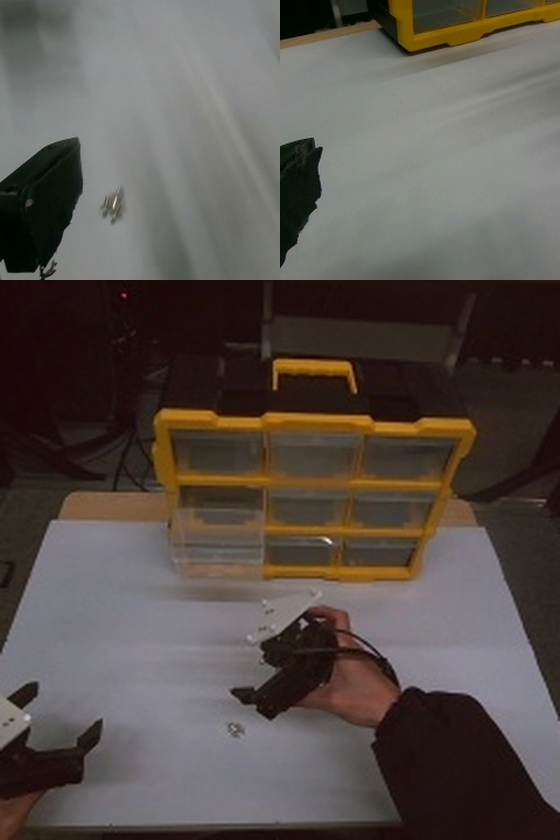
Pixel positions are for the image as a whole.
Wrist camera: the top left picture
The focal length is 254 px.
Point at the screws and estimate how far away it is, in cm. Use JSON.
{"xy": [113, 204], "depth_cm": 20.7}
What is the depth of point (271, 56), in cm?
28.2
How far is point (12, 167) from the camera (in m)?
0.215
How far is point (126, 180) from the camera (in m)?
0.216
